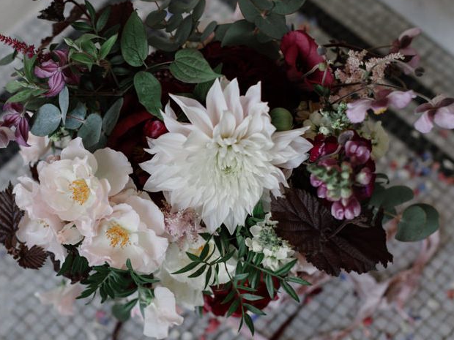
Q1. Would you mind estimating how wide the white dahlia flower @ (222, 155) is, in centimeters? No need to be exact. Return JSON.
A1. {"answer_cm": 16}

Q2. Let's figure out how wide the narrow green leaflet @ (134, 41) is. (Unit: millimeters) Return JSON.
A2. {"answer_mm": 26}

